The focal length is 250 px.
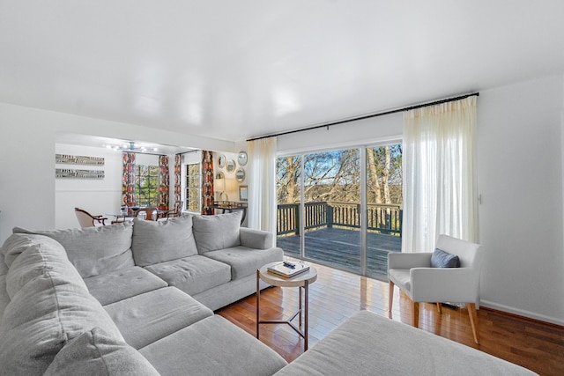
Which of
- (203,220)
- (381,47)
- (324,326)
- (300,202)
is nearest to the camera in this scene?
(381,47)

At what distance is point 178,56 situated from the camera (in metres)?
2.00

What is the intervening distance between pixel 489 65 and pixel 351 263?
2989 millimetres

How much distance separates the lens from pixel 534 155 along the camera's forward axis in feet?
7.97

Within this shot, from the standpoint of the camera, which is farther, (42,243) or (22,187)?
(22,187)

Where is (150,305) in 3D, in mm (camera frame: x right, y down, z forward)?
(-908, 813, 1713)

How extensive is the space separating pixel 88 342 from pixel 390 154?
3.63 meters

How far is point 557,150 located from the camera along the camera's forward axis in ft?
7.61

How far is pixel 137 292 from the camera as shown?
195 cm

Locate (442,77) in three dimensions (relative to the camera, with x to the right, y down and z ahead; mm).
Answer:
(1540, -1055, 2381)

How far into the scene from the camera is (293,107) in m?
3.29

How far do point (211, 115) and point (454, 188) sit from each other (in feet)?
10.7

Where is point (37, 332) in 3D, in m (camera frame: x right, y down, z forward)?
(-0.67, 0.39, 0.68)

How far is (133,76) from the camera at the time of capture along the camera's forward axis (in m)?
2.34

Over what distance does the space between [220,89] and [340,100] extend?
55.5 inches

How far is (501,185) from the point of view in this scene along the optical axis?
2.60 m

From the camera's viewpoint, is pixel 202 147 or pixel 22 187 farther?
pixel 202 147

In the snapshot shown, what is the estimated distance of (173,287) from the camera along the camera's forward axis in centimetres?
203

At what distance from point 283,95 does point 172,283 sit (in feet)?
7.37

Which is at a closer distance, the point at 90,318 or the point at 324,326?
the point at 90,318

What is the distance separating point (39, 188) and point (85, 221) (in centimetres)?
131

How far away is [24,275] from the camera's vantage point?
111 centimetres

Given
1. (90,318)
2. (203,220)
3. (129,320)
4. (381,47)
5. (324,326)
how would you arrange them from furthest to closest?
(203,220), (324,326), (381,47), (129,320), (90,318)
